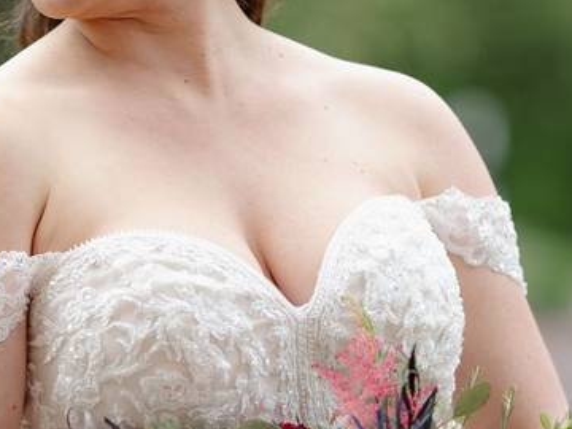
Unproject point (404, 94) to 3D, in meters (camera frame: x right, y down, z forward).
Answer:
(0.18, -0.19, 6.56)

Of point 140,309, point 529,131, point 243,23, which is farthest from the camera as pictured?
point 529,131

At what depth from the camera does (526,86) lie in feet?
228

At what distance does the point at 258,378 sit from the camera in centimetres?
572

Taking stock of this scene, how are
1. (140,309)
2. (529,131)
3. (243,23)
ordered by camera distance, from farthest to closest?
1. (529,131)
2. (243,23)
3. (140,309)

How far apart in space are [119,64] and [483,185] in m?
0.72

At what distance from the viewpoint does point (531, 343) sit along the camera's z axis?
21.4 feet

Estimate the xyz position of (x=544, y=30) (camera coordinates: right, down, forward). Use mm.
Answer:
(3327, -2365, 54345)

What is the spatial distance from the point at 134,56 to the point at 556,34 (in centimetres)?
4870

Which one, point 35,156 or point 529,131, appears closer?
point 35,156

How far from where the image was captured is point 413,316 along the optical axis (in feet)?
19.5

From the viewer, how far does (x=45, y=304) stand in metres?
5.67

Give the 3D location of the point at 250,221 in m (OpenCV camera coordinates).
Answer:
(-0.05, 0.01, 5.99)

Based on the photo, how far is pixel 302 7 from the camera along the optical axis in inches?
1496

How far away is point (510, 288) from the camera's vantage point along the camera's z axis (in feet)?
21.4

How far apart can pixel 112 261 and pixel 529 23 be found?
1895 inches

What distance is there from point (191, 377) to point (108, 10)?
0.62 metres

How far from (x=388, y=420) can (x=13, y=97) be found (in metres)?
0.87

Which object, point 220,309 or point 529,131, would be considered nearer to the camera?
point 220,309

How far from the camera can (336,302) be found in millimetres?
5830

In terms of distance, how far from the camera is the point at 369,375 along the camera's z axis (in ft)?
17.5

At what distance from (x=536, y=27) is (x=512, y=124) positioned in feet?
53.2
